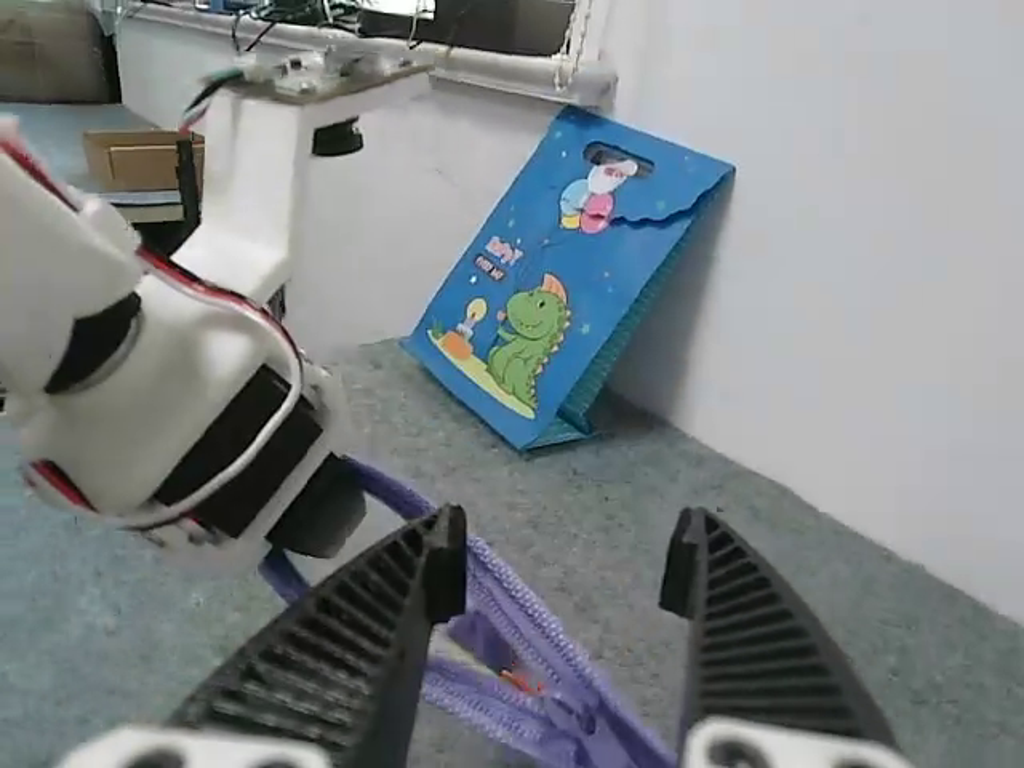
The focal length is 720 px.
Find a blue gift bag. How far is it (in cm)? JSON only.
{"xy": [524, 332], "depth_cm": 57.2}
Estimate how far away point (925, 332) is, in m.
0.437
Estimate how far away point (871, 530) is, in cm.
48.9
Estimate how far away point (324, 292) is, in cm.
110.6
